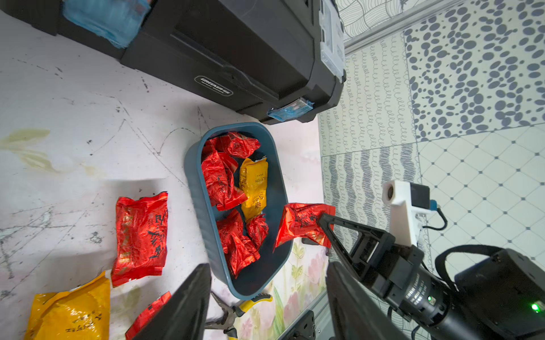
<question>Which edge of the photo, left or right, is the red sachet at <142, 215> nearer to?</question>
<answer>left</answer>
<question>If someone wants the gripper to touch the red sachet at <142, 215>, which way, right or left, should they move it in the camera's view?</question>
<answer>left</answer>
